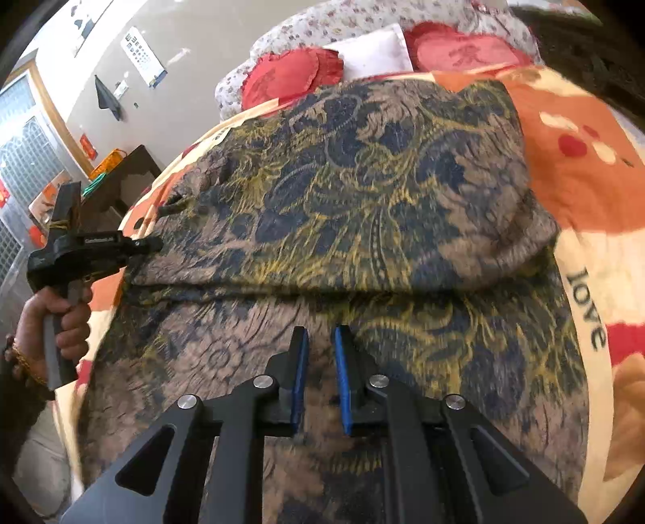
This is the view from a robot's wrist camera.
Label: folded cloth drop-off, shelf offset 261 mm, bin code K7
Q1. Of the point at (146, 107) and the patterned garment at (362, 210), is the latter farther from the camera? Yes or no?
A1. No

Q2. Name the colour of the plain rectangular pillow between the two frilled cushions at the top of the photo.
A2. The plain rectangular pillow is white.

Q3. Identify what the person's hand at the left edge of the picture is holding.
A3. It is a black hand-held gripper device with a handle.

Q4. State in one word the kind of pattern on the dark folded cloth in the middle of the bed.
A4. Floral

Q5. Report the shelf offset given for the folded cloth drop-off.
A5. 261 mm

